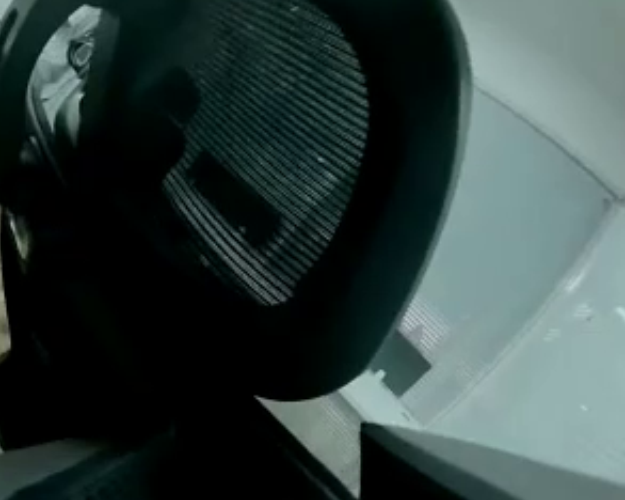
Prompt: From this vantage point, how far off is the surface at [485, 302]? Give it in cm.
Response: 161.9cm

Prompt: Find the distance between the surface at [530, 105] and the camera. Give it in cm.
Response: 174.7cm

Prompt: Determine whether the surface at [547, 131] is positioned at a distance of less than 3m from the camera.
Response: Yep

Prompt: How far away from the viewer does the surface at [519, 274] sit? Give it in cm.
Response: 160.6cm

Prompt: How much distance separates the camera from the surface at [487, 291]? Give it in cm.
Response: 162.7cm

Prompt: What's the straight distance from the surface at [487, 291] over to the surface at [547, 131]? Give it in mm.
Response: 1035mm

